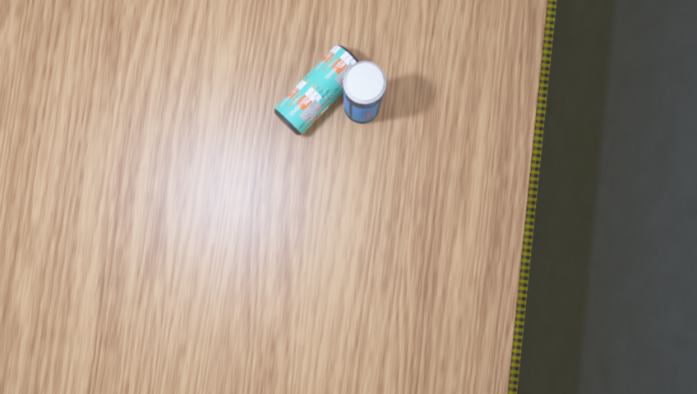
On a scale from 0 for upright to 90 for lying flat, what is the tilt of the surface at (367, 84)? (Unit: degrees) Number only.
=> 90
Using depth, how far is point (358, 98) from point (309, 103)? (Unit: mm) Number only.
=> 107
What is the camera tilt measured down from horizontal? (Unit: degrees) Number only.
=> 87
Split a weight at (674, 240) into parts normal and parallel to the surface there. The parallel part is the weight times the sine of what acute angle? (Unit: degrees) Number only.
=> 90
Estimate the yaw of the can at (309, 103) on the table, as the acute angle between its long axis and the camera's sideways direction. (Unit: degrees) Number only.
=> 46
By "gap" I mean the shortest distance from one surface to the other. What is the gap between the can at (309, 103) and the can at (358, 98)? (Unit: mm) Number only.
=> 4
